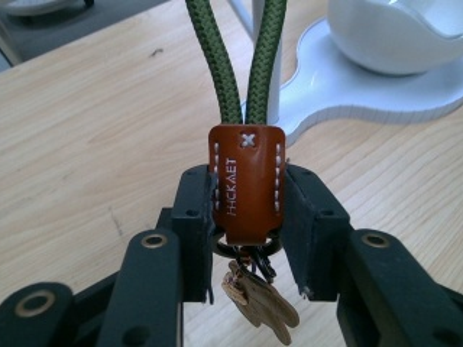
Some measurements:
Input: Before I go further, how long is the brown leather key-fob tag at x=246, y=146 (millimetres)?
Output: roughly 35 mm
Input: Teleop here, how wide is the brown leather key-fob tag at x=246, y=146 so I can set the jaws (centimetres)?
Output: roughly 1.9 cm
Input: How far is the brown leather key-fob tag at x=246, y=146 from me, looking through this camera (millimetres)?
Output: roughly 87 mm
